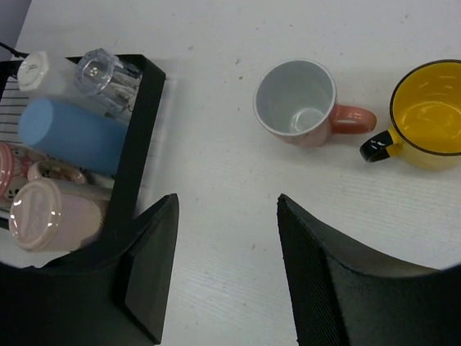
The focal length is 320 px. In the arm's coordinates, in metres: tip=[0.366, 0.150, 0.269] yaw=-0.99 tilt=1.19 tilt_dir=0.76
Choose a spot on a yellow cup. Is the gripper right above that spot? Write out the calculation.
Yellow cup: at (438, 100)
Going straight down, the gripper lands at: (315, 225)
Error right in the picture ≈ 0.141 m
Error up in the picture ≈ 0.126 m
Picture right, in the arm's axes = (cos(yaw), sin(yaw)) = (cos(-0.99), sin(-0.99)) = (0.549, -0.836)
Picture up, in the arm's axes = (-sin(yaw), cos(yaw)) = (0.836, 0.549)
Move = error right * picture right + error up * picture up = 0.141 * (0.549, -0.836) + 0.126 * (0.836, 0.549) = (0.183, -0.049) m
Goal = tip + move = (0.366, 0.150) + (0.183, -0.049) = (0.549, 0.101) m
Length of the move = sqrt(0.183^2 + (-0.049)^2) = 0.189 m
Lined up (within 0.02 m)? 0.189 >= 0.02, so no
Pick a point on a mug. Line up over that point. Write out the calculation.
Mug: at (296, 107)
Going straight down, the gripper lands at: (315, 225)
Error right in the picture ≈ -0.010 m
Error up in the picture ≈ 0.143 m
Picture right, in the arm's axes = (cos(yaw), sin(yaw)) = (cos(-0.99), sin(-0.99)) = (0.549, -0.836)
Picture up, in the arm's axes = (-sin(yaw), cos(yaw)) = (0.836, 0.549)
Move = error right * picture right + error up * picture up = -0.010 * (0.549, -0.836) + 0.143 * (0.836, 0.549) = (0.114, 0.087) m
Goal = tip + move = (0.366, 0.150) + (0.114, 0.087) = (0.480, 0.237) m
Length of the move = sqrt(0.114^2 + 0.087^2) = 0.143 m
Lined up already (within 0.02 m)? 0.143 >= 0.02, so no
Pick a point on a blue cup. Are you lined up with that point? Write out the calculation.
Blue cup: at (79, 137)
Going straight down, the gripper lands at: (315, 225)
Error right in the picture ≈ -0.257 m
Error up in the picture ≈ 0.104 m
Picture right, in the arm's axes = (cos(yaw), sin(yaw)) = (cos(-0.99), sin(-0.99)) = (0.549, -0.836)
Picture up, in the arm's axes = (-sin(yaw), cos(yaw)) = (0.836, 0.549)
Move = error right * picture right + error up * picture up = -0.257 * (0.549, -0.836) + 0.104 * (0.836, 0.549) = (-0.054, 0.272) m
Goal = tip + move = (0.366, 0.150) + (-0.054, 0.272) = (0.312, 0.422) m
Length of the move = sqrt((-0.054)^2 + 0.272^2) = 0.277 m
Lined up (within 0.02 m)? 0.277 >= 0.02, so no
